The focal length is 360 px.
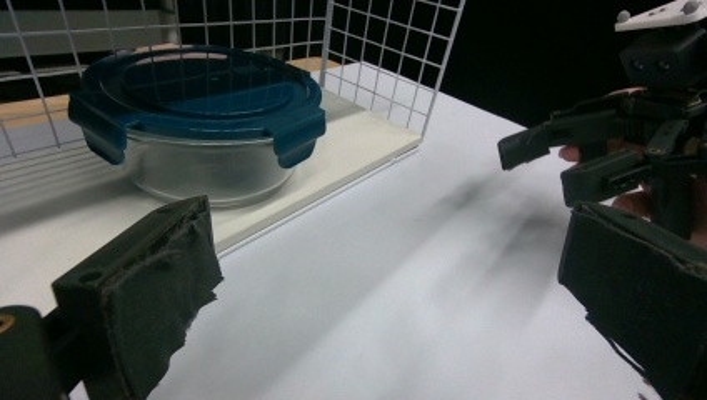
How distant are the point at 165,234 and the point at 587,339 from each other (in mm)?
259

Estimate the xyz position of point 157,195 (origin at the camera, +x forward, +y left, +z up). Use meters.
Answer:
(0.234, 0.127, 0.003)

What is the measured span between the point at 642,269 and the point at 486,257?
213mm

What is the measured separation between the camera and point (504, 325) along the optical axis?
227 mm

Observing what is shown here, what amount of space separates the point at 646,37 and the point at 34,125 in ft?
1.488

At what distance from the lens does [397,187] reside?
1.089 feet

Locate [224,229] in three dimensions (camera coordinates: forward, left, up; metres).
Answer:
(0.232, 0.083, -0.018)

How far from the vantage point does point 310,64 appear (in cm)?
60.8

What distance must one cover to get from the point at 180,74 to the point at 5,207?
136 mm

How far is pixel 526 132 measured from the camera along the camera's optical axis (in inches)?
10.73

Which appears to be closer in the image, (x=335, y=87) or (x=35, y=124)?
(x=35, y=124)

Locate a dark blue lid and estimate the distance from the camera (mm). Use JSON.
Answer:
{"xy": [195, 95], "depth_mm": 261}

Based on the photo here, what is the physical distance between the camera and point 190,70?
27.2 cm

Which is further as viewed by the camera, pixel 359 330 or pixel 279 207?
pixel 279 207

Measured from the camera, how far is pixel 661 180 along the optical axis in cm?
20.2

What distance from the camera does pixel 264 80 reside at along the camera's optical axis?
11.02 inches

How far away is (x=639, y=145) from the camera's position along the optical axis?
0.802 feet

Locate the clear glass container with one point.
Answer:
(204,162)

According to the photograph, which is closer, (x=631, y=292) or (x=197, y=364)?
(x=631, y=292)
